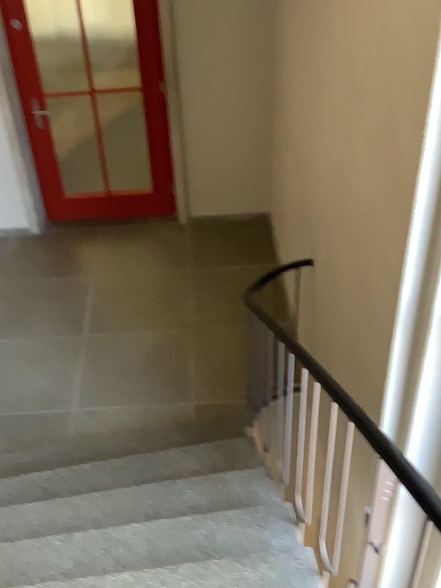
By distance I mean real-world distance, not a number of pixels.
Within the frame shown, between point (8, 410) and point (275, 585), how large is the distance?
7.77ft

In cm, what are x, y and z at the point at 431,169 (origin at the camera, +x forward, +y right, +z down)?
(196, 56, -33)

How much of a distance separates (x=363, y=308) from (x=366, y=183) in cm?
47

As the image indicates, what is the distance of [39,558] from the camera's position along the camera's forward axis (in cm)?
290

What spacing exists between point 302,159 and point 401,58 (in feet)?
6.67

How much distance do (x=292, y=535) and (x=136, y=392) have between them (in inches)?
70.8

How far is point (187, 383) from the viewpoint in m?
4.50

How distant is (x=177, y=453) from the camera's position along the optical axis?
3.83 m

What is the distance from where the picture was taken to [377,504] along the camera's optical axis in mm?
2693

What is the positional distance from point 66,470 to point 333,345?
156 centimetres

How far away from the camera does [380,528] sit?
2.73m

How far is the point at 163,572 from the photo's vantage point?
276cm

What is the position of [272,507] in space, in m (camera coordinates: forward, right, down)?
(3.14, 0.22, 0.93)

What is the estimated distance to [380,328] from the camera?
2.40 meters

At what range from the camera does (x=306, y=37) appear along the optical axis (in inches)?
145

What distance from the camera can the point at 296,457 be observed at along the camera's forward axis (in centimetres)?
291

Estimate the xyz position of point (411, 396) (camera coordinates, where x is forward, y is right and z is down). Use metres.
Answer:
(2.42, 0.63, 0.34)
